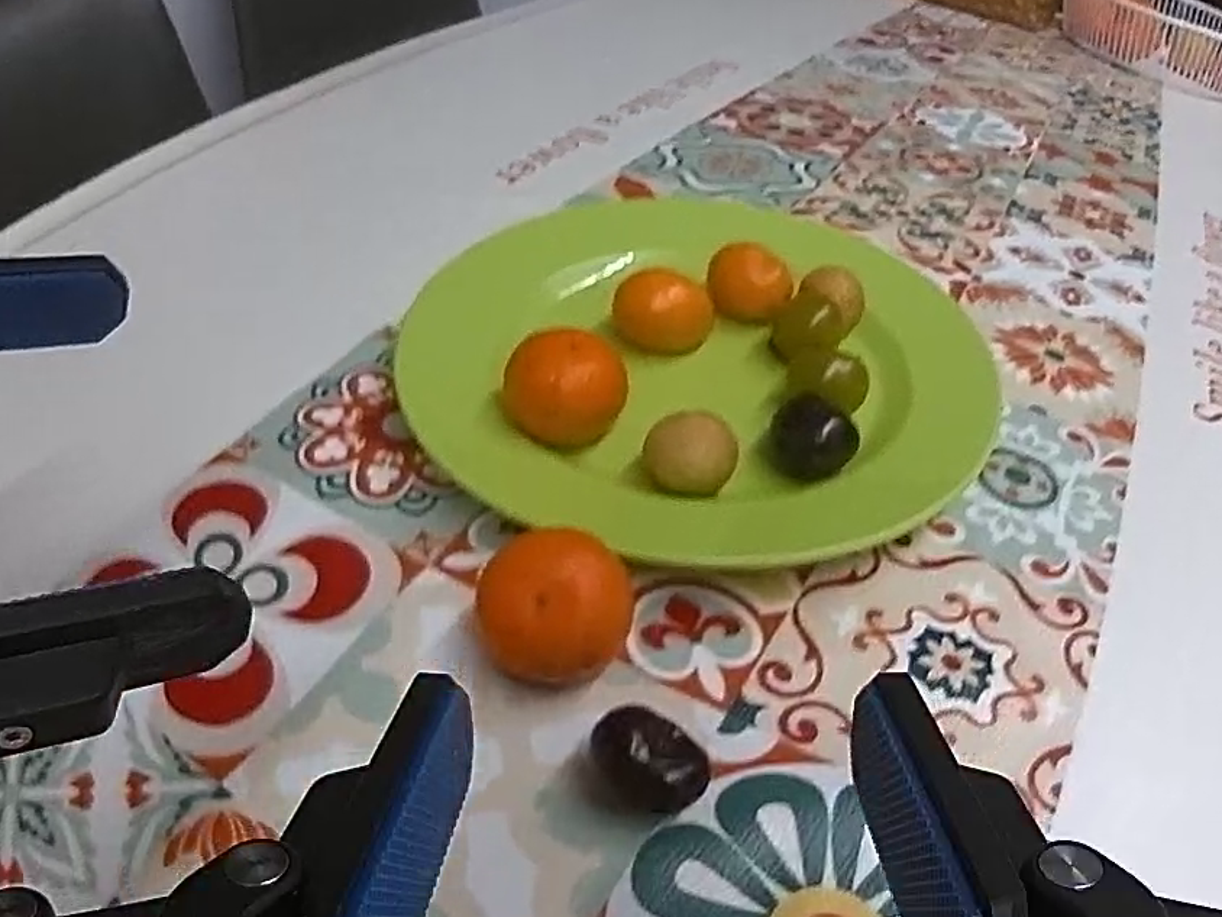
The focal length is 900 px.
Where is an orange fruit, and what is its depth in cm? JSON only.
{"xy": [556, 594], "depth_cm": 21.3}
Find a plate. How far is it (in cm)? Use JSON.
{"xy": [934, 404], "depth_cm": 30.5}
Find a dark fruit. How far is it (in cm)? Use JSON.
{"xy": [812, 438], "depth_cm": 27.3}
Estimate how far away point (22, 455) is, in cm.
28.2
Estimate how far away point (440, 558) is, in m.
0.26
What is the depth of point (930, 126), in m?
0.57
